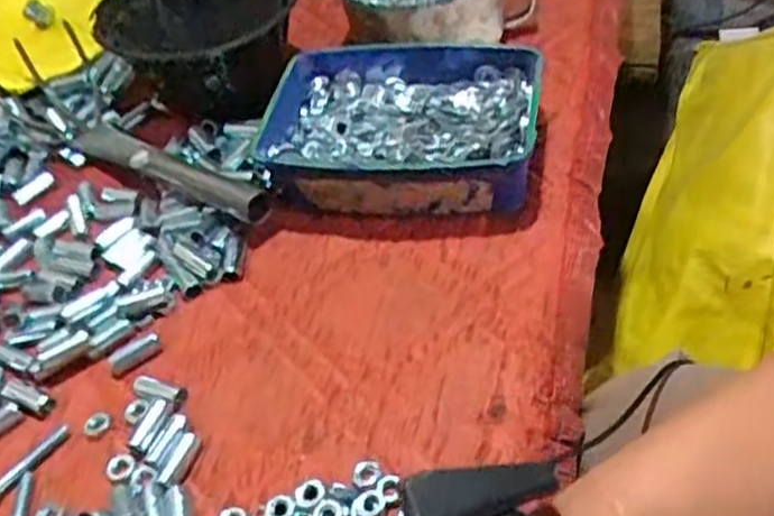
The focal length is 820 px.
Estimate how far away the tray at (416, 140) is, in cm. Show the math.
Edge pixels: (255, 138), (537, 136)
Actual size ≈ 22.1 cm
Size in pixels = √((537 − 255)² + (138 − 136)²) = 282 px
Distance = focal length × actual size / size in pixels = 820 × 22.1 / 282 = 64.3 cm
